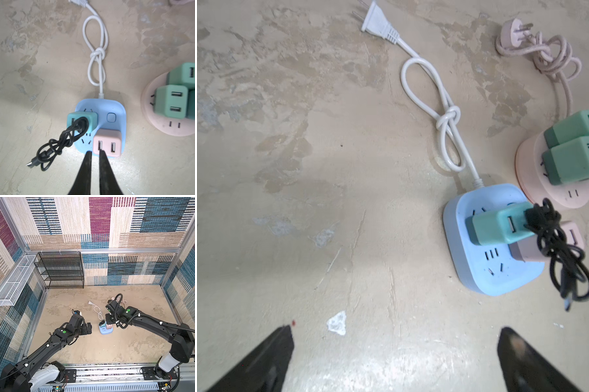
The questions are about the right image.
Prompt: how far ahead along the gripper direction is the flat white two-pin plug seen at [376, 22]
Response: 0.25 m.

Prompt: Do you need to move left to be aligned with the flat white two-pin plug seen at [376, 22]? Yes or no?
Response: Yes.

